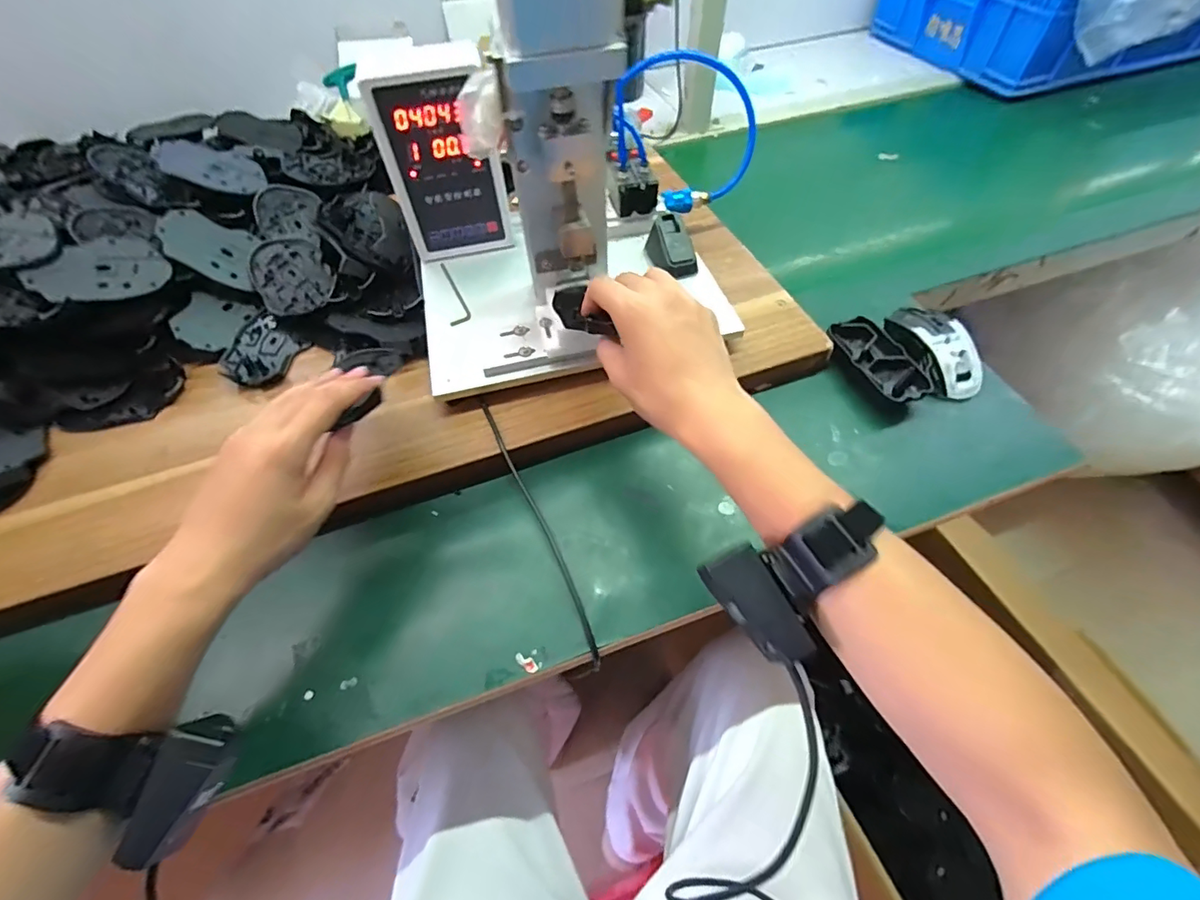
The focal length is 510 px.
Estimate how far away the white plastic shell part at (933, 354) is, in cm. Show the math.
Endpoints: (903, 307), (971, 398)
True size ≈ 11.6 cm
Apparent size = sqrt((971 - 903)^2 + (398 - 307)^2) = 114 px
Distance = focal length * true size / apparent size = 510 * 11.6 / 114 = 51.9 cm
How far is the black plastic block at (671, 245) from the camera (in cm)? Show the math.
Endpoints: (674, 213), (674, 278)
True size ≈ 6.9 cm
Apparent size = 278 - 213 = 65 px
Distance = focal length * true size / apparent size = 510 * 6.9 / 65 = 54.1 cm
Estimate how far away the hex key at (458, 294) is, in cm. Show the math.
Endpoints: (444, 263), (453, 326)
True size ≈ 6.9 cm
Apparent size = sqrt((453 - 444)^2 + (326 - 263)^2) = 64 px
Distance = focal length * true size / apparent size = 510 * 6.9 / 64 = 55.0 cm
